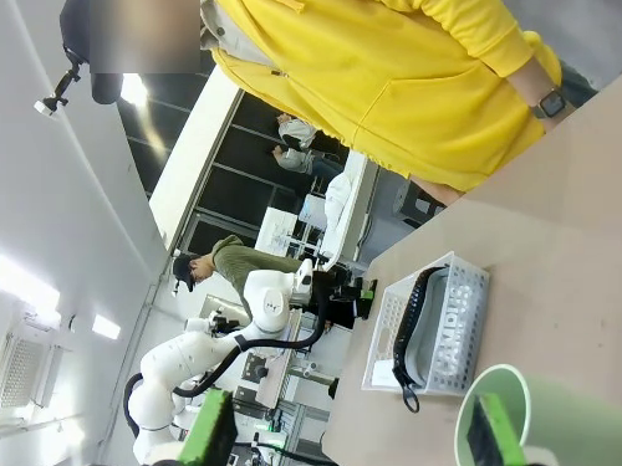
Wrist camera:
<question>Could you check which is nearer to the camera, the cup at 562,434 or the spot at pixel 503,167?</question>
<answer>the cup at 562,434</answer>
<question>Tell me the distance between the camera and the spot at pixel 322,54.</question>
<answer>26.9 inches</answer>
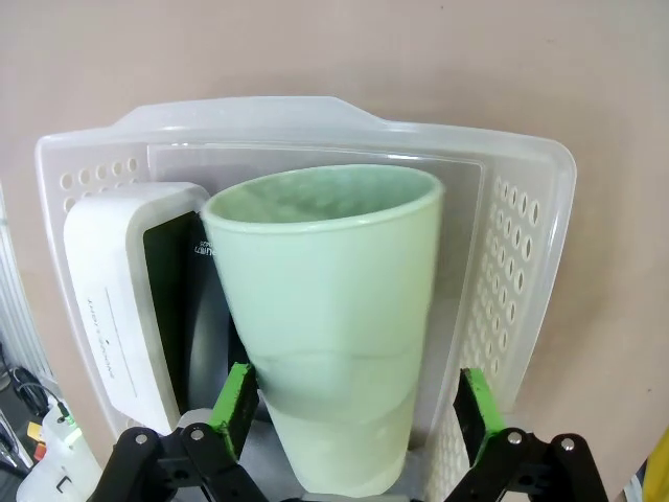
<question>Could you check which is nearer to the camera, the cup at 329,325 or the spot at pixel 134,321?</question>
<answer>the cup at 329,325</answer>
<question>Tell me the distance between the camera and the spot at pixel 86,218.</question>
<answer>5.8 inches</answer>
